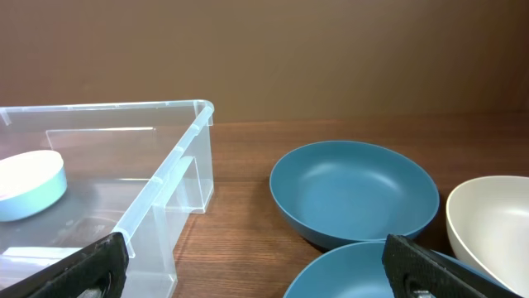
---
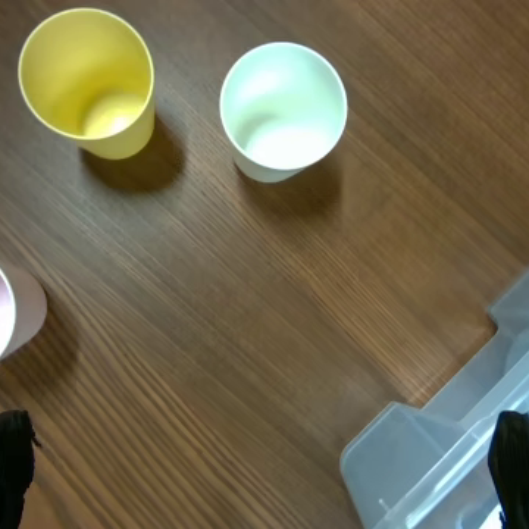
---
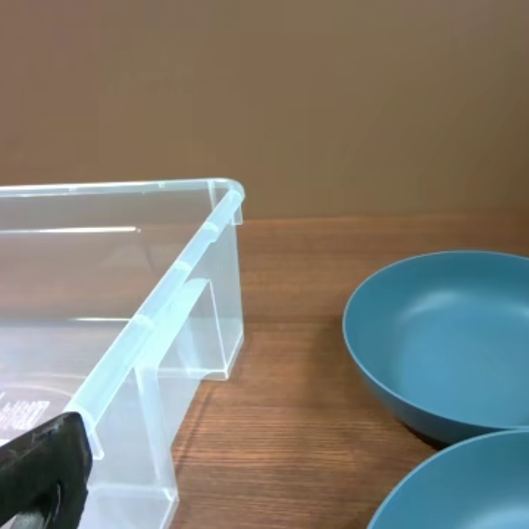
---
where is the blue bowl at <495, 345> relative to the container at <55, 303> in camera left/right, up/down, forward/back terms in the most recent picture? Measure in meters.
Right: 0.392 m, down: 0.029 m, back: 0.062 m.
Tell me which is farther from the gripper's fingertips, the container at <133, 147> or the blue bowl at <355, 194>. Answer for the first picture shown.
The container.
